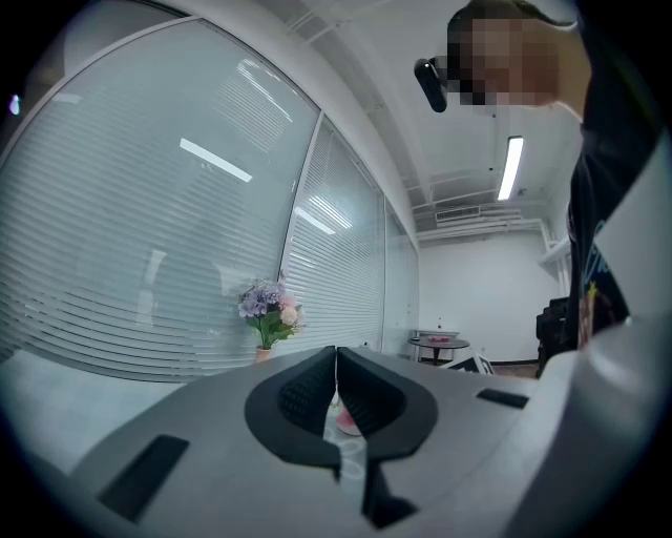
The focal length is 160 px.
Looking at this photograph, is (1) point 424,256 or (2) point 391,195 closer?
(2) point 391,195

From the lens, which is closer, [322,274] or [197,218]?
[197,218]

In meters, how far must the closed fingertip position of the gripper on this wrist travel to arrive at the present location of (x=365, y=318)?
1.093

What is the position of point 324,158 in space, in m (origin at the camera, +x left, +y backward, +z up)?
(0.070, -0.903, 0.708)

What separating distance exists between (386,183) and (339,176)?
1105 millimetres

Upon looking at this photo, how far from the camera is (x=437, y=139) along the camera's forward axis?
173.5 cm

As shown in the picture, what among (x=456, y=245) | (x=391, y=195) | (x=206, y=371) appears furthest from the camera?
(x=456, y=245)

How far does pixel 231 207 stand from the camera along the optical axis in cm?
45.2

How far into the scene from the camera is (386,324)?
1460 mm

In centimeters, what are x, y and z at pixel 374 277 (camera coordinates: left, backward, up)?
(-32.3, -130.3, -8.6)

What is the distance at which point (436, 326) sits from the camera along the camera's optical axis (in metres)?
2.751

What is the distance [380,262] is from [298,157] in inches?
42.99

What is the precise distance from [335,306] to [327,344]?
0.207m

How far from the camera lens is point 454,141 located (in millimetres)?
1664

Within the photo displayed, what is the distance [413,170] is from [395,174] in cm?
52.2

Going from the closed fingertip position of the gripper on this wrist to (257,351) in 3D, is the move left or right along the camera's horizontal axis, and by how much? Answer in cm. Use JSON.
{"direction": "left", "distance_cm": 23.2}

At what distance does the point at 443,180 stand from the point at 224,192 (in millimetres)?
3400

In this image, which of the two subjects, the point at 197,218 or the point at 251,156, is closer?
the point at 197,218

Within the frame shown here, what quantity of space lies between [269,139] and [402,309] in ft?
7.018

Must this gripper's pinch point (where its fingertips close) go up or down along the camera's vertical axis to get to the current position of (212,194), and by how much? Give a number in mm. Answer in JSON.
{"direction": "up", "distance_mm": 283}

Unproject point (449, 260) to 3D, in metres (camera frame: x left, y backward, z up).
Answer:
(-2.486, -3.018, 0.167)

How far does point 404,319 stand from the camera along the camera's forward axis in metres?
2.032

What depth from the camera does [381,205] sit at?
5.425 feet

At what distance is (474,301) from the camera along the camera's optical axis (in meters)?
2.494

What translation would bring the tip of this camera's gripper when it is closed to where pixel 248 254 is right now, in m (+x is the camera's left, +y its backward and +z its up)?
(0.305, -0.388, 0.097)

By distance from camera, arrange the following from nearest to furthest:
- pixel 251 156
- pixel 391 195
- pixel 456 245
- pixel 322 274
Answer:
pixel 251 156
pixel 322 274
pixel 391 195
pixel 456 245

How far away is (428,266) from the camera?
10.662ft
